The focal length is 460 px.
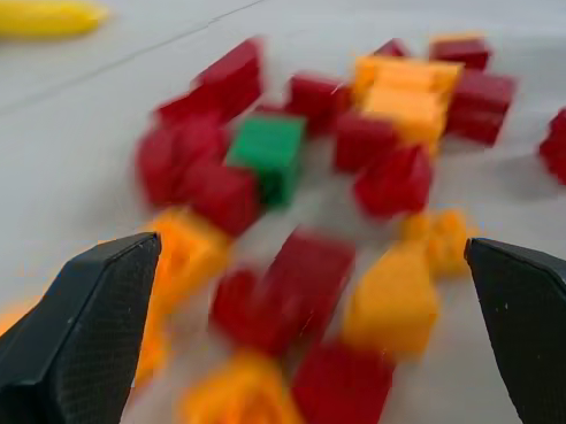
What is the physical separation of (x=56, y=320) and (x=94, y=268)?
12mm

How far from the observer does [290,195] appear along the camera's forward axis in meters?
0.220

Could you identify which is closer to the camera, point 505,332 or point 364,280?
point 505,332

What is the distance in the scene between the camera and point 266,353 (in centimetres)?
15.4

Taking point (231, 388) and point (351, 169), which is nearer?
point (231, 388)

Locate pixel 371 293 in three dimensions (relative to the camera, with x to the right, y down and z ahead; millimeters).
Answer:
(30, 28, 156)

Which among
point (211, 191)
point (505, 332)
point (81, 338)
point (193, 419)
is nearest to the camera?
point (81, 338)

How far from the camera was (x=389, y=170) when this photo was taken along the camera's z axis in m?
0.203

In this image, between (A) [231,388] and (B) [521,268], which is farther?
(A) [231,388]

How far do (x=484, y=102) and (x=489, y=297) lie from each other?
0.173 meters

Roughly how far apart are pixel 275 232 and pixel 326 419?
92 millimetres

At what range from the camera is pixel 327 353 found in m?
0.149

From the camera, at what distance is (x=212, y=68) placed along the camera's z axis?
26.8 cm

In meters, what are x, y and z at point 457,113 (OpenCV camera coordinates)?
(0.094, -0.054, 0.246)

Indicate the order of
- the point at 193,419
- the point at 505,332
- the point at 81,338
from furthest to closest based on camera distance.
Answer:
the point at 193,419 → the point at 505,332 → the point at 81,338

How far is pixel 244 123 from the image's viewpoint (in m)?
0.230

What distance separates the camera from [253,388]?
14.1cm

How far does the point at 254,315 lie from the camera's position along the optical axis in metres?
0.156

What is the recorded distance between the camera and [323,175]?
238mm

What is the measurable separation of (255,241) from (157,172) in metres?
0.057

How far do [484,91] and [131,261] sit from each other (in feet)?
0.707

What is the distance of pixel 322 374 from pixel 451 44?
0.234 m

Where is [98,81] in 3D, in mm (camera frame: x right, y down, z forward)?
(-134, -96, 330)
